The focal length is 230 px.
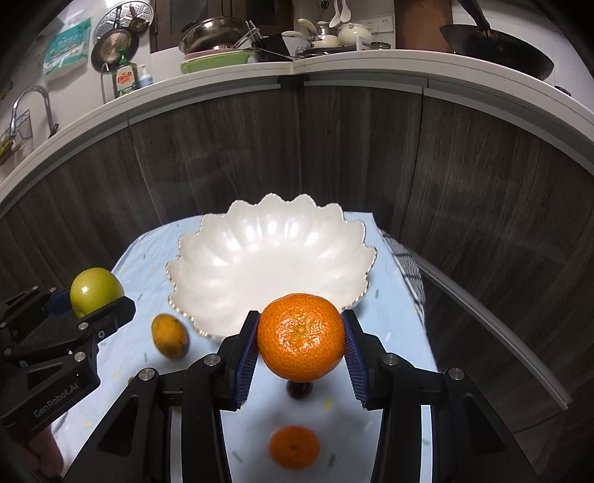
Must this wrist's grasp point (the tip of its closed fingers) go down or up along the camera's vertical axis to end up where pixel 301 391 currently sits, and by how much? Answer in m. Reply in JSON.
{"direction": "down", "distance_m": 0.100}

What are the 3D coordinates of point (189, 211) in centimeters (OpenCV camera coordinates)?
(-29.6, -11.8, 55.4)

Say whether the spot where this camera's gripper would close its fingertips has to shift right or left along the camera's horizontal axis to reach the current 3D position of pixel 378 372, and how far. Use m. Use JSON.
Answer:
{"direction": "right", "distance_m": 0.027}

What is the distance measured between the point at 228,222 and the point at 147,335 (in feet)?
0.768

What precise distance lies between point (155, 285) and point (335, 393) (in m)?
0.330

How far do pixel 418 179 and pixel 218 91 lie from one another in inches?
18.98

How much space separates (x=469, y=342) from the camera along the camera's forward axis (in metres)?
0.357

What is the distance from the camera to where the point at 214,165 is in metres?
0.527

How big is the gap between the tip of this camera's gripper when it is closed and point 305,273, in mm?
212

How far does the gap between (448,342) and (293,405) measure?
0.406 meters

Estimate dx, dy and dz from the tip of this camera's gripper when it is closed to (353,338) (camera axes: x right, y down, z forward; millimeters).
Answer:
(21, -2, -40)

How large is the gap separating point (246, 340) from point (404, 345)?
22.6 centimetres

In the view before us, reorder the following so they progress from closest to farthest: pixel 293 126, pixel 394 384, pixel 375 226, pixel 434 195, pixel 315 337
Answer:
pixel 394 384, pixel 315 337, pixel 434 195, pixel 375 226, pixel 293 126

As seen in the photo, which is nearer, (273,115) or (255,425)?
(255,425)

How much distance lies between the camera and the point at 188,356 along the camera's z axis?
24.9 cm

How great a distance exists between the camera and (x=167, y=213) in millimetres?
519

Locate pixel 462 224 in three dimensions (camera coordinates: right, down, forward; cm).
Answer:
(26.9, -5.2, 30.7)

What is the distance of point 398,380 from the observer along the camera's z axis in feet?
0.202

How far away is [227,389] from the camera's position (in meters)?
0.064

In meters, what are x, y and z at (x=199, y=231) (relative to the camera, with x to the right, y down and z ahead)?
(-0.165, -0.039, 0.348)

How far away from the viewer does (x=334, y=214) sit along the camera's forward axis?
1.183 feet

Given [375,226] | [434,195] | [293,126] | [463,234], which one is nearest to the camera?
[463,234]

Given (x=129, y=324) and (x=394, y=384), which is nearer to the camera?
(x=394, y=384)

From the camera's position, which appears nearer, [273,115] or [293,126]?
[273,115]

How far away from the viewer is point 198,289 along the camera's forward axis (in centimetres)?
30.3

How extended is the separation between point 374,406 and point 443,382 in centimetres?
2.7

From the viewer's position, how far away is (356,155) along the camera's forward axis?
0.458 meters
